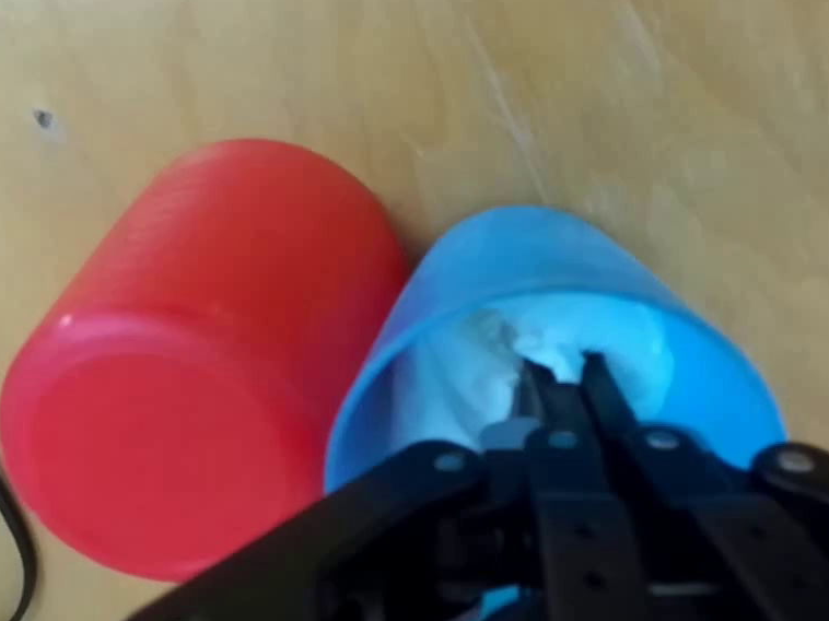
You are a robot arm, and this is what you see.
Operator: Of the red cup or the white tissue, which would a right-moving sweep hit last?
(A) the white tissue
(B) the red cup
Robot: (A) the white tissue
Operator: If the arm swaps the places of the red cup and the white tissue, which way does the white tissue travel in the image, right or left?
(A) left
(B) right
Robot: (A) left
